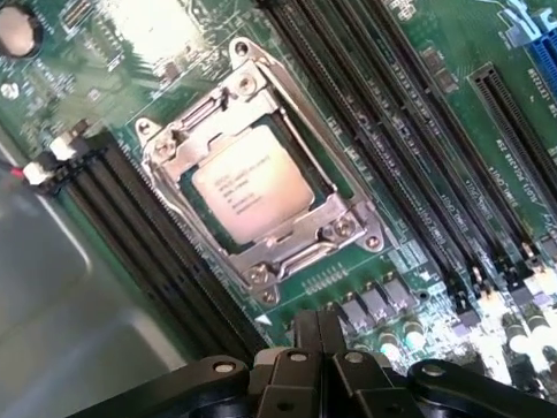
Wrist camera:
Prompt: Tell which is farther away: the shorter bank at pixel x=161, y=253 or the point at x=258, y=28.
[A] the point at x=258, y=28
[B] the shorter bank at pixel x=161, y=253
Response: B

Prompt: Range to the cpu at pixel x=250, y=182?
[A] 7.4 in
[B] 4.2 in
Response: A

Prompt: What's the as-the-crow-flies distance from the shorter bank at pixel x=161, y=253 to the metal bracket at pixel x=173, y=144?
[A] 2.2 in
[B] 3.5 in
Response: A

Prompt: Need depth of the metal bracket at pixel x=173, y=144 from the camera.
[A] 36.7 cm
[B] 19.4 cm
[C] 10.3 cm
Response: B

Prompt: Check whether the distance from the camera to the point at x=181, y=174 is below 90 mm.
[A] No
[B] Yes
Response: A

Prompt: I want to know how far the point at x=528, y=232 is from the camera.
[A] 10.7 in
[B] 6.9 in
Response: B

